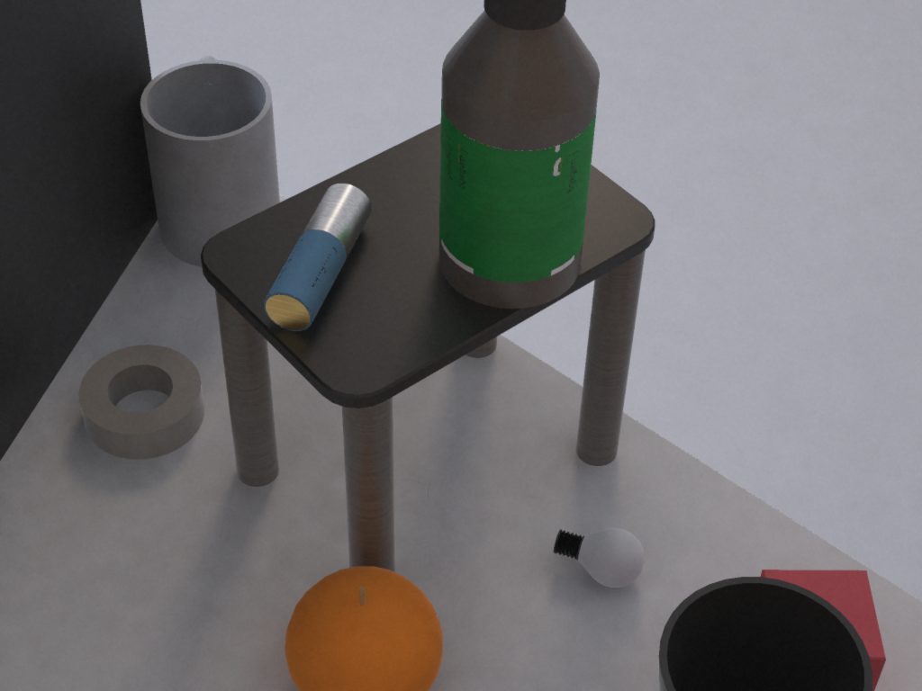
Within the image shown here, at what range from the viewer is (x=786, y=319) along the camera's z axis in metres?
1.888

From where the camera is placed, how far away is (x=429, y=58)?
7.270 ft

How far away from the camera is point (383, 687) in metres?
0.671

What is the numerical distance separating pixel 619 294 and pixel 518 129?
14.1cm

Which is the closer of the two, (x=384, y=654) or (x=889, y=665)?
(x=384, y=654)

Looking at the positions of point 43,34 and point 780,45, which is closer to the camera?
point 43,34

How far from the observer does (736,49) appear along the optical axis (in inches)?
88.43

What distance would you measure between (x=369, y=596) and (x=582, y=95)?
0.224 meters

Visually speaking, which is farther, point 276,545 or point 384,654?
point 276,545

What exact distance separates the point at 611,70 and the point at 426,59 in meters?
0.249

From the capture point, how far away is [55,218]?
2.636 ft

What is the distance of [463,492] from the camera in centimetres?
79.8

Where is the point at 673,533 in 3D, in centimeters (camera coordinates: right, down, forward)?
(10.1, 9.0, 78.4)

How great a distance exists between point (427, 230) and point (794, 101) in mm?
1556

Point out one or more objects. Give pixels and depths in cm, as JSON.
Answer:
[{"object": "battery", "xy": [317, 257], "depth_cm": 66.3}]

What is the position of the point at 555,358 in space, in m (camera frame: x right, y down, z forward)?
(0.105, 0.015, 1.838)

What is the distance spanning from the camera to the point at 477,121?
61.1 centimetres

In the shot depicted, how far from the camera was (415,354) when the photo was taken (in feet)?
2.150
